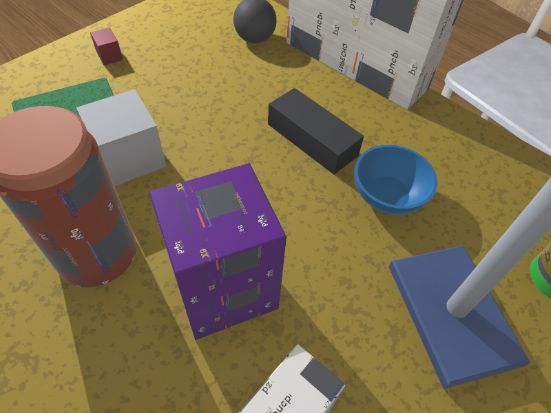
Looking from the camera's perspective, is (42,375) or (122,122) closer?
(42,375)

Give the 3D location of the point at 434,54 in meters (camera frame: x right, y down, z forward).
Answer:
(0.176, -0.168, 0.502)

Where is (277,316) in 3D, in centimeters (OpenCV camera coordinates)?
(0.2, 9.4, 38.6)

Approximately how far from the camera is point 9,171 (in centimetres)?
27.5

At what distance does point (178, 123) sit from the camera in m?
0.517

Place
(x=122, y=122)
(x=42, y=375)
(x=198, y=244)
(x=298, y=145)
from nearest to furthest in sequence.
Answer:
(x=198, y=244) → (x=42, y=375) → (x=122, y=122) → (x=298, y=145)

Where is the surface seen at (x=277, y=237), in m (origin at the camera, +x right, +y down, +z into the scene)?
(0.002, 0.020, 0.293)

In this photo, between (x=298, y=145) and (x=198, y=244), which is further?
(x=298, y=145)

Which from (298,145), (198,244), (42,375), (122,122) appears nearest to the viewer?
(198,244)

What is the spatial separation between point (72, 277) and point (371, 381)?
10.12 inches

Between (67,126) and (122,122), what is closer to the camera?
(67,126)

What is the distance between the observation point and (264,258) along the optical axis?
1.002 ft

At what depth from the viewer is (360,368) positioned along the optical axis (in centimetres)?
36.3

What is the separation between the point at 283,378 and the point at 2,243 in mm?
304

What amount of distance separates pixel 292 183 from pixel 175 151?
5.22 inches

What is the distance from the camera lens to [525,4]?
2.327 metres

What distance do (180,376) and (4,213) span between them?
0.240 metres

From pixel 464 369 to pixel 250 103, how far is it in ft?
1.181

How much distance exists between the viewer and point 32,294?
389 mm

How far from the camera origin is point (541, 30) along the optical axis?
231.6 cm

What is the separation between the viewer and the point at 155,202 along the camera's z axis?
1.001ft

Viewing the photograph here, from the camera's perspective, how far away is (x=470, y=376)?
348mm

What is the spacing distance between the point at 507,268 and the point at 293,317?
17.1 cm
